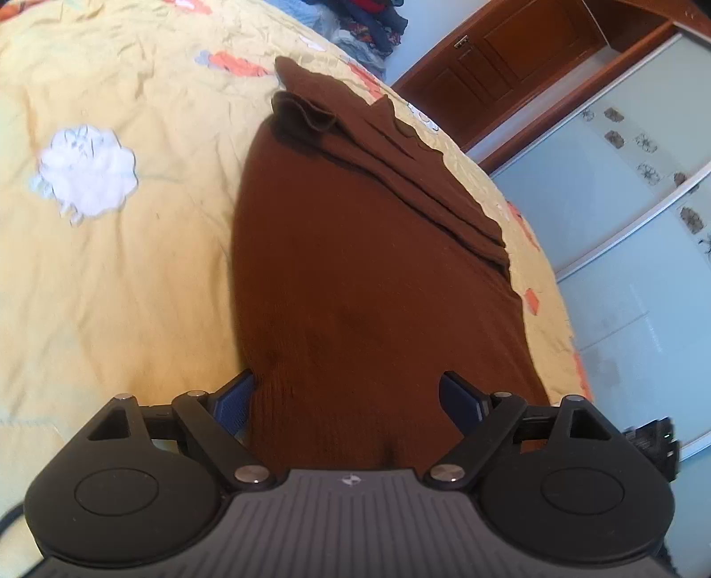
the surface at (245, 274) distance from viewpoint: 17.3 centimetres
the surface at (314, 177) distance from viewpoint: 26.3 centimetres
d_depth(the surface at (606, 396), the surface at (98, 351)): 67.0 centimetres
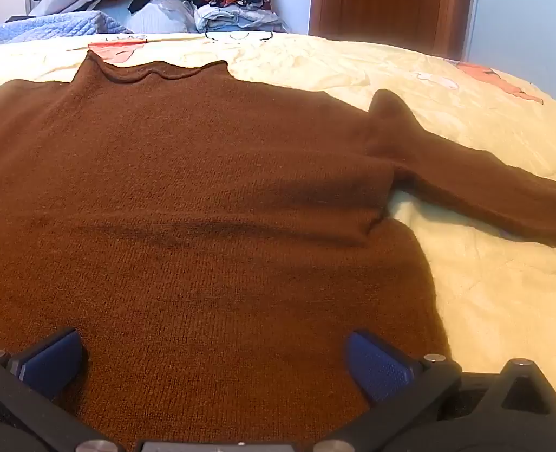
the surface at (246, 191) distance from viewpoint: 21.4 centimetres
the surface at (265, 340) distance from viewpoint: 14.8 centimetres
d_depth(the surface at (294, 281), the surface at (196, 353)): 3.5 centimetres
